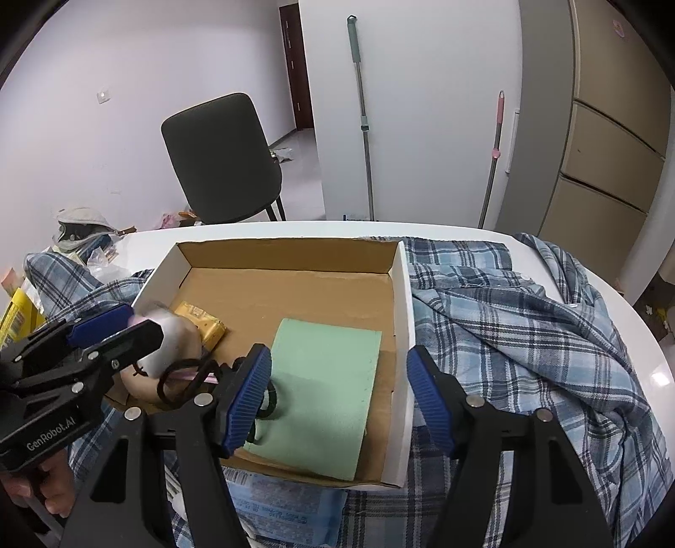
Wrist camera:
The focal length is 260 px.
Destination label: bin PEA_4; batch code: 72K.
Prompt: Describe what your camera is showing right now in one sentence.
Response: A gripper is held over a white table covered partly by a blue plaid cloth, with an open box of assorted items on it and an office chair behind.

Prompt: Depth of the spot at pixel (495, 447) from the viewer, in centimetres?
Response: about 5.1 cm

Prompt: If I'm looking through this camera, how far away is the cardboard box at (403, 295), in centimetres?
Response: about 18.2 cm

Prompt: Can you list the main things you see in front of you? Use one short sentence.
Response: I see an open cardboard box with a green sheet and a yellow packet in it, a plaid cloth, a black chair and two poles against the wall.

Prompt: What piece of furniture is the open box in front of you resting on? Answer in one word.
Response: Table

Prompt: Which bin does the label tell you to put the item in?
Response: Bin PEA_4

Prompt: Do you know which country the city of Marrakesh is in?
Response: Morocco

